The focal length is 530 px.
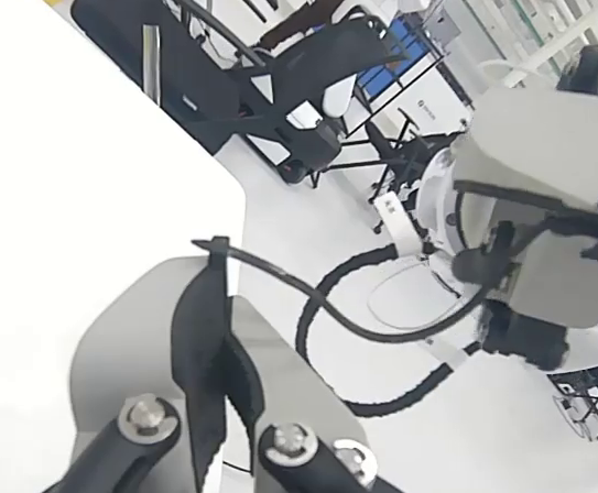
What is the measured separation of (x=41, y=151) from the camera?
43.3 centimetres

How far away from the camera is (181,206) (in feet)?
1.87

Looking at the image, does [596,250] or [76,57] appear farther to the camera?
[76,57]

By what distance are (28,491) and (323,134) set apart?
101.58 inches

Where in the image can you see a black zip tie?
[215,249]

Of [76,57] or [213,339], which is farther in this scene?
[76,57]

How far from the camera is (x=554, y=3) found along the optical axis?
5717 mm

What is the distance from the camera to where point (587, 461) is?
4.21 m

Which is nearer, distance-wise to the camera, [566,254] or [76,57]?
[566,254]

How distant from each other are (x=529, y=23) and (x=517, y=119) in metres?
6.53

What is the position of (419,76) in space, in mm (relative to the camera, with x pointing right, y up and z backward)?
(869, 1246, -4173)

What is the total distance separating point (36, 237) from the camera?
14.42 inches

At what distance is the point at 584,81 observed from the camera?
13.9 cm

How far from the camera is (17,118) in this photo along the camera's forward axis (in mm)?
433

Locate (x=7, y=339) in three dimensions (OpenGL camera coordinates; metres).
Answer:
(-0.176, -0.055, -0.293)

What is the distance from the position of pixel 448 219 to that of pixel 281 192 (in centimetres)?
294.7

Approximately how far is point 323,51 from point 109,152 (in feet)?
3.16

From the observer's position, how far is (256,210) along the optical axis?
107.85 inches
